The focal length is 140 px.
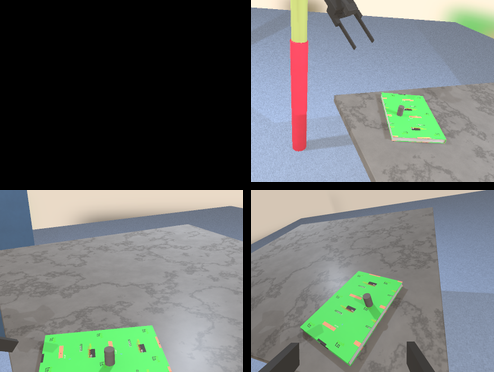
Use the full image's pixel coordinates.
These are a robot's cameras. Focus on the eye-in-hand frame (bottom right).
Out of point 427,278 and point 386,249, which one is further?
point 386,249

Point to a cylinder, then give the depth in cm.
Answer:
[367, 300], 32.5 cm

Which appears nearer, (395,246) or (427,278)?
(427,278)

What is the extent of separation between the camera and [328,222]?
1.149m

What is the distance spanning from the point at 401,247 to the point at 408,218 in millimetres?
351

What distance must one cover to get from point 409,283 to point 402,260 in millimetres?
125

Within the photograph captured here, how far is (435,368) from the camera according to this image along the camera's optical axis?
23.2 centimetres

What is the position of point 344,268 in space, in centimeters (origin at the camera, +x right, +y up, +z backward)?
(-10.8, 4.8, -53.4)

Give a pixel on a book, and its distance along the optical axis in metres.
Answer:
(351, 315), 0.332 metres

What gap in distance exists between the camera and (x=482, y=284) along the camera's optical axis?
1243mm

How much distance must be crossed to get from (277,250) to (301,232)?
275 mm

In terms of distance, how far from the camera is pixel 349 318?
32.7 cm

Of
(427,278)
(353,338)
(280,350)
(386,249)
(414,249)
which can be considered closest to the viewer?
(353,338)

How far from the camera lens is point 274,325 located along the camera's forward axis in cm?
38.2

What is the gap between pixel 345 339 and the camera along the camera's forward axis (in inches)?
11.35

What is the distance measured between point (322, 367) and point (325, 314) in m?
0.118

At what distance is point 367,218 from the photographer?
0.991 metres

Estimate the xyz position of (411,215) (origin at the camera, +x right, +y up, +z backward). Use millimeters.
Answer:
(244, 415, -863)

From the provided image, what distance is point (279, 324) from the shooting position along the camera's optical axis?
0.380 m
